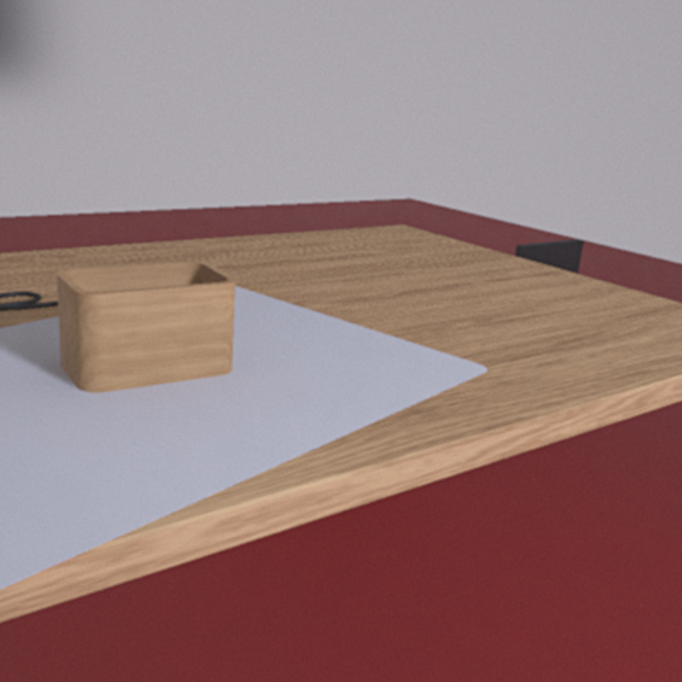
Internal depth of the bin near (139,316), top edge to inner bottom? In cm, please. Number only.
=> 8
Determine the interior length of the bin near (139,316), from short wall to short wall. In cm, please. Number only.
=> 12
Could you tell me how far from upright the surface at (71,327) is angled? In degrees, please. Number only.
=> 0
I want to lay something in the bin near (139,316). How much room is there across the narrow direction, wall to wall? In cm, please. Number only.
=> 7
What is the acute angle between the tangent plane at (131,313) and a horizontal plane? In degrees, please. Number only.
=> 90
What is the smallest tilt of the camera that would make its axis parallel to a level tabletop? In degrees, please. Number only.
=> 19
